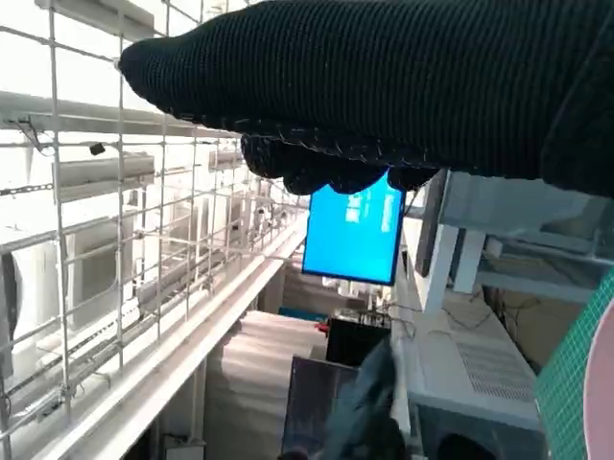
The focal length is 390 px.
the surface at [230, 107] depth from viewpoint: 70 mm.
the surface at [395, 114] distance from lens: 61 mm.
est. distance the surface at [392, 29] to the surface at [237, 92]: 28 mm.
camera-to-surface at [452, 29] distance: 56 mm.
